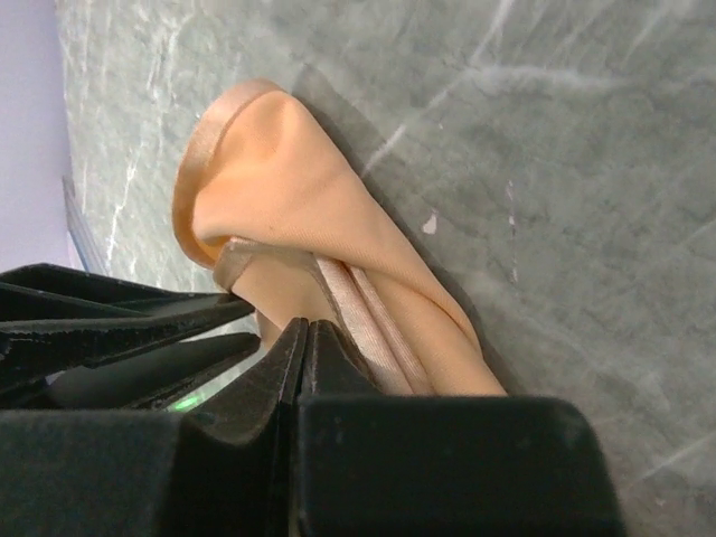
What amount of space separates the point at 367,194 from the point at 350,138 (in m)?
0.02

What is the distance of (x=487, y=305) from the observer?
111mm

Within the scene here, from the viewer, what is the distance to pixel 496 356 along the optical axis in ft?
0.37

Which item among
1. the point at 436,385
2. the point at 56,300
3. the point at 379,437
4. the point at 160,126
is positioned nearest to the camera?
the point at 379,437

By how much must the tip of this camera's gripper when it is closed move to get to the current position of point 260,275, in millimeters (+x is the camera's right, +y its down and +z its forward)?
(-15, -16, -4)

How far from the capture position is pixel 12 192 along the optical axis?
49.4 centimetres

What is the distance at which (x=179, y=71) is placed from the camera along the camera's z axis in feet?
0.70

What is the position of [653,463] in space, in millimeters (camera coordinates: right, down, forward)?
(53, 35, 90)

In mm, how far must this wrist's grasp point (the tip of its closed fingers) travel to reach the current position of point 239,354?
30

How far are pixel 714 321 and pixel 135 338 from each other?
0.13m

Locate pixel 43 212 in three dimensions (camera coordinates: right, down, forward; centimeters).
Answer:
(-36.1, -6.5, 53.2)

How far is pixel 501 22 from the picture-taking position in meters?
0.09

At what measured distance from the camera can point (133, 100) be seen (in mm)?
272

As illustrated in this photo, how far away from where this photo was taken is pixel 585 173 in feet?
0.28

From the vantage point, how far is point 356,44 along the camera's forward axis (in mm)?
123

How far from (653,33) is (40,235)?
63.8cm

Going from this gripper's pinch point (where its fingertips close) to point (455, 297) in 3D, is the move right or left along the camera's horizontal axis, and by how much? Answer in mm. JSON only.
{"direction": "right", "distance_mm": 37}

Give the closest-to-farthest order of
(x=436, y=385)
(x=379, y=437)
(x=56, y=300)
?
(x=379, y=437)
(x=436, y=385)
(x=56, y=300)

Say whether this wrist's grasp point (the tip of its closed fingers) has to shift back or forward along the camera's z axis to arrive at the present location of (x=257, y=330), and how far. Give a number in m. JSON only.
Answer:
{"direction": "forward", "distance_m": 0.031}

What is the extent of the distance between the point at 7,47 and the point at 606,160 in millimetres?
494

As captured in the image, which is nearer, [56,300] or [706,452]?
[706,452]

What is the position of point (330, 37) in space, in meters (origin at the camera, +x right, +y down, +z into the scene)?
(-0.008, -0.062, 0.130)

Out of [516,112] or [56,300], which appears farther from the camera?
[56,300]

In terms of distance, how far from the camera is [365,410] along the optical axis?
3.4cm

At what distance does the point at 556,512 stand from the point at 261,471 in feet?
0.10

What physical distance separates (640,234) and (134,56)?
0.26 m

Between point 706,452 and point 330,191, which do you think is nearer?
point 706,452
